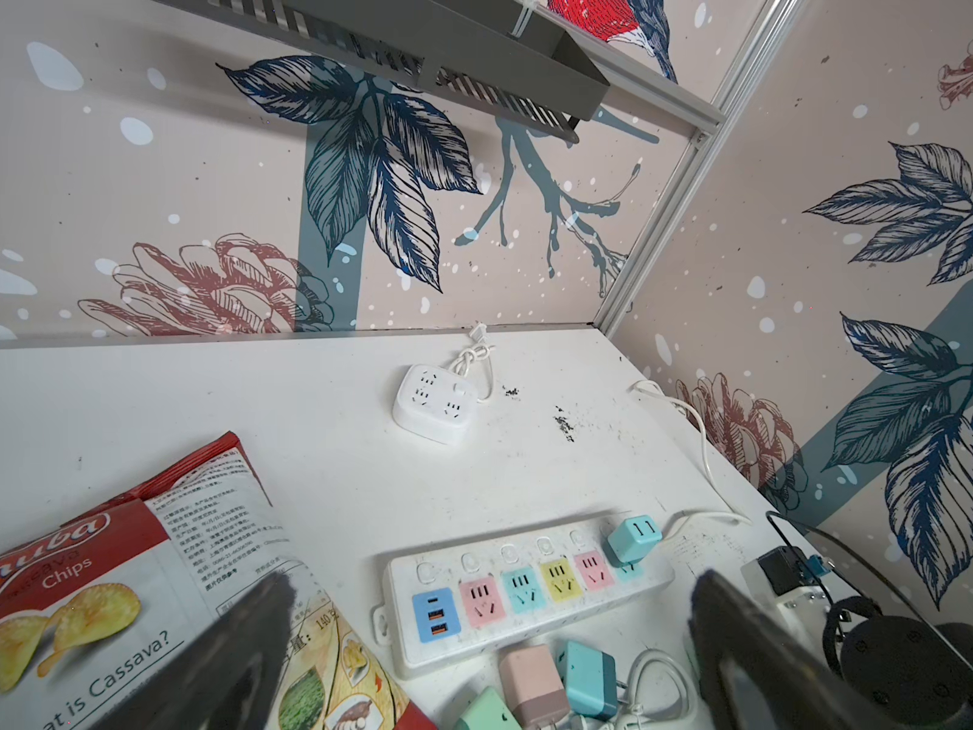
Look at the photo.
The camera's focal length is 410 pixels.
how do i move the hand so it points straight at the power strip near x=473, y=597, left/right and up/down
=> Translate 1.0 cm to the left and 23.9 cm down.
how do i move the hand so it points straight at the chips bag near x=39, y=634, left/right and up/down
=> Translate 23.5 cm to the left and 13.2 cm down.
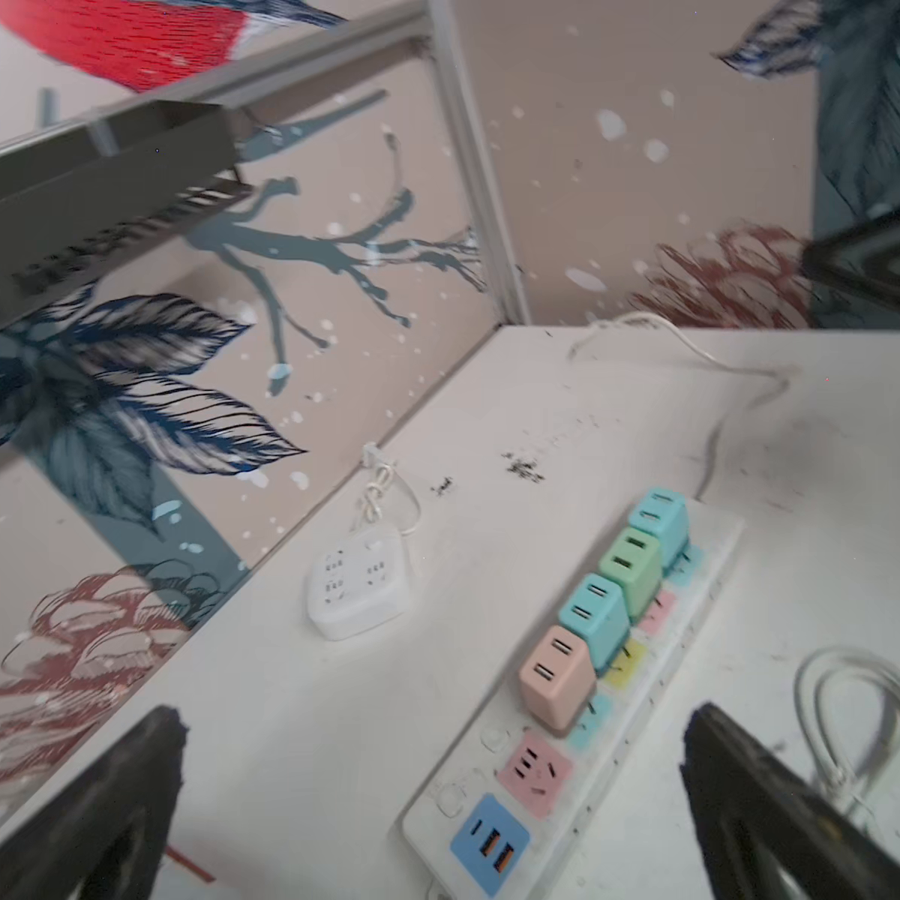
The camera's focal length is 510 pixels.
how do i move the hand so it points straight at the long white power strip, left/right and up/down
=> Translate 1.4 cm to the right and 22.5 cm down.
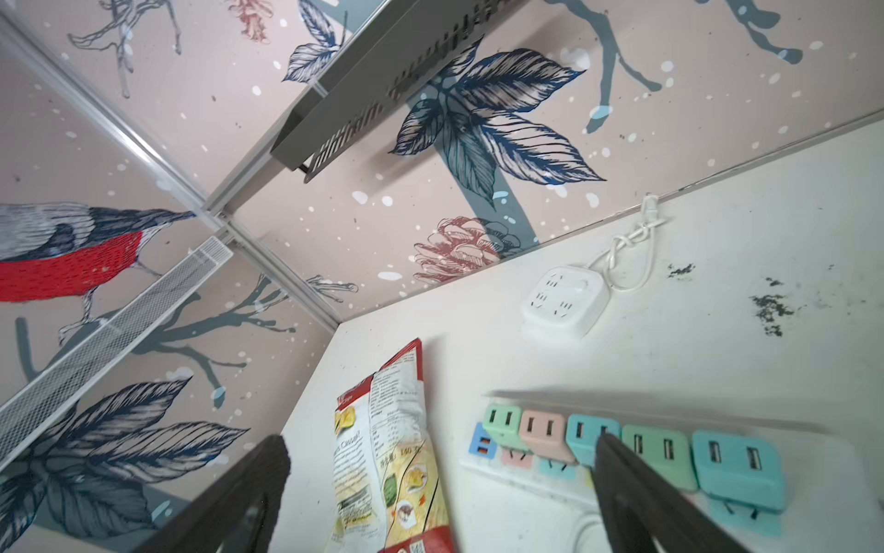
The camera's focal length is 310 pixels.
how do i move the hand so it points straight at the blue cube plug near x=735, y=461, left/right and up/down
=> Translate 18.1 cm to the right and 9.4 cm down.
